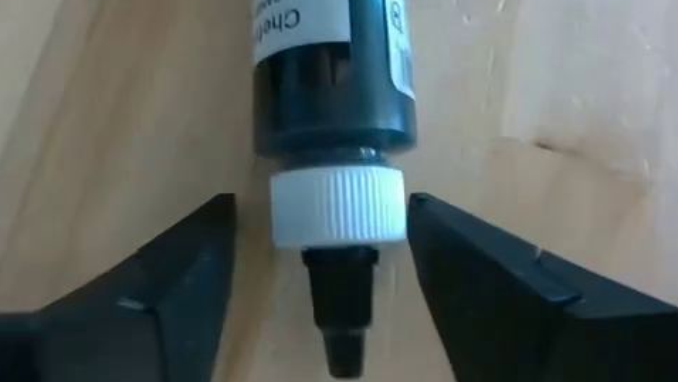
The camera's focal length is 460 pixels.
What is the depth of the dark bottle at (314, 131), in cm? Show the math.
Real size ≈ 3.1 cm
Opposite edges: (254, 132), (414, 130)
Size in the image = sqrt((414 - 254)^2 + (132 - 130)^2) = 160 px
Depth = focal length * real size / size in the image = 460 * 3.1 / 160 = 8.9 cm
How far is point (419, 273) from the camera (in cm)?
10.7
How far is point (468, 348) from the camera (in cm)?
8.5
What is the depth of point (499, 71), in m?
0.125
